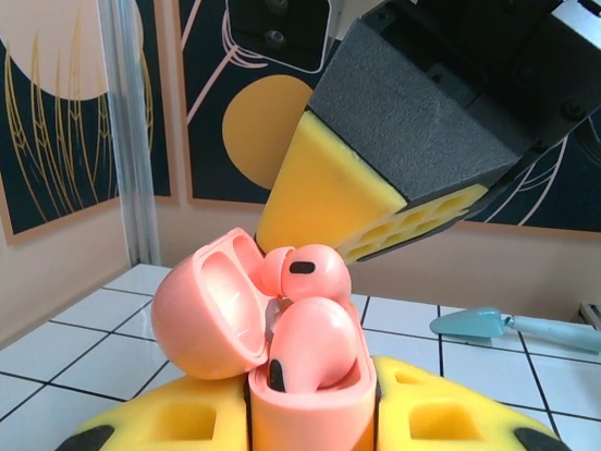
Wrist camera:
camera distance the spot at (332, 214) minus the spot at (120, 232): -64.7 cm
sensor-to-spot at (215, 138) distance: 70.8 cm
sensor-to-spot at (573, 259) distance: 60.9 cm
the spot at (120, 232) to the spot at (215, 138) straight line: 23.9 cm
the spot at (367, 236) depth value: 11.9 cm
